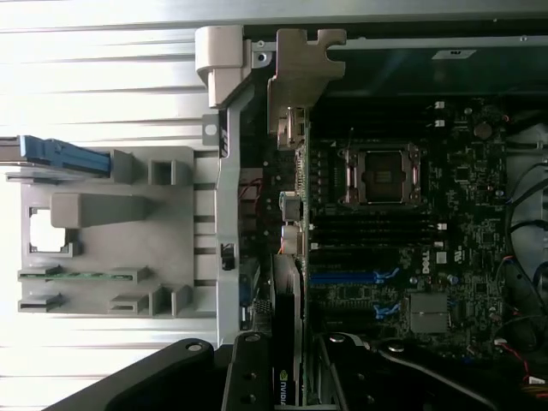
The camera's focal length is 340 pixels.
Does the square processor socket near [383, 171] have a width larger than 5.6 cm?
yep
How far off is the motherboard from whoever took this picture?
38.5 cm
